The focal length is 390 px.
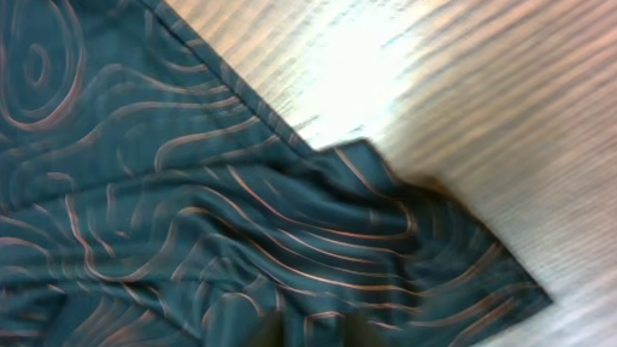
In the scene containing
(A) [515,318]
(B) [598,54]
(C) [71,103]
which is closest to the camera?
(B) [598,54]

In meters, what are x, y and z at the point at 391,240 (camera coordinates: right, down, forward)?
(0.046, 0.037, 0.215)

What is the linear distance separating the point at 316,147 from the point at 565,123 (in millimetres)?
125

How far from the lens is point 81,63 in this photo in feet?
0.809

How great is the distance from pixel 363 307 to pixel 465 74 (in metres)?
0.139

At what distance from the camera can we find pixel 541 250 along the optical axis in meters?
0.202

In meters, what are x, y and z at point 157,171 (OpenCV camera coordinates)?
(-0.095, -0.001, 0.247)

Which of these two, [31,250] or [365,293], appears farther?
[31,250]

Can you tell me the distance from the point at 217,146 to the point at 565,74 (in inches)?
7.33

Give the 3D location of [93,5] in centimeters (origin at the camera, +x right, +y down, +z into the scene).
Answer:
(-12.9, -10.1, 23.8)

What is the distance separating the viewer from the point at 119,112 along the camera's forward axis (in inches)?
9.69

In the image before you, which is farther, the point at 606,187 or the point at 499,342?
the point at 499,342

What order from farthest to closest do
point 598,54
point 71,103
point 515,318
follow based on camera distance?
point 71,103 → point 515,318 → point 598,54

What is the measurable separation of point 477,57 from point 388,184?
78 millimetres

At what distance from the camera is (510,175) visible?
19.9 cm

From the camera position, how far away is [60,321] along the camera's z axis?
29.1 cm

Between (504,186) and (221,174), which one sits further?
(221,174)

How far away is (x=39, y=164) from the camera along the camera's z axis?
0.883ft

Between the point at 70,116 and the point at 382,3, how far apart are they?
0.678 ft

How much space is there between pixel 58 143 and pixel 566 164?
0.998 ft

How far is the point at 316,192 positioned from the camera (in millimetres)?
222

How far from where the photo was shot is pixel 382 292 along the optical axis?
22.1cm

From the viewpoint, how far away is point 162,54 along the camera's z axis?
0.762ft
